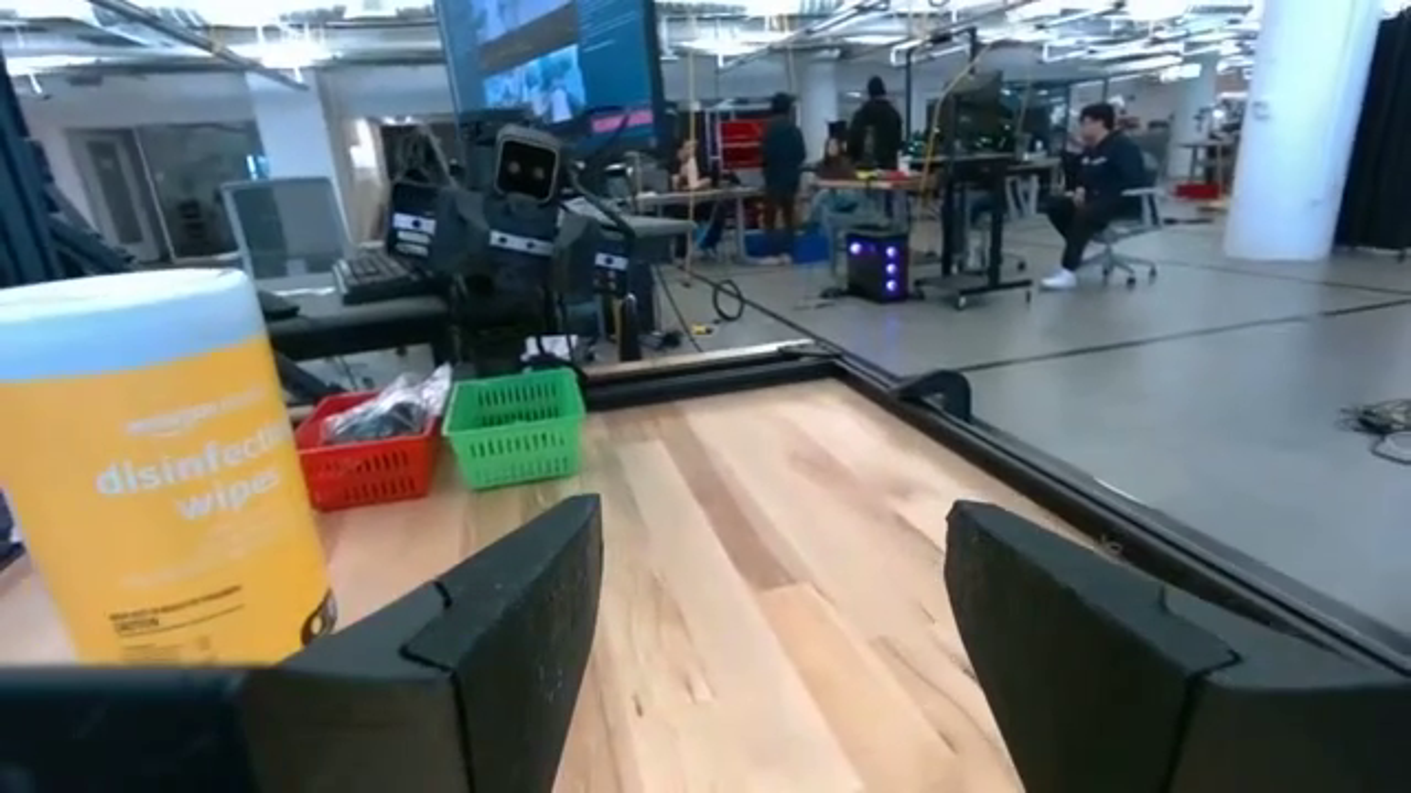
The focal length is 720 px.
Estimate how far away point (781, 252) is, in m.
5.350
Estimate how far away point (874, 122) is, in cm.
490.2
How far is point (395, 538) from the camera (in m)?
0.521
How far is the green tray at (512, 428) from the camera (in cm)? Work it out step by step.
Physical span ≈ 10.3 cm
Edge pixels: (449, 438), (580, 421)
Span in the image = √((580 − 449)² + (438 − 421)²) = 132 px
Distance = focal length × physical span ÷ span in the image = 720 × 10.3 ÷ 132 = 56.2 cm
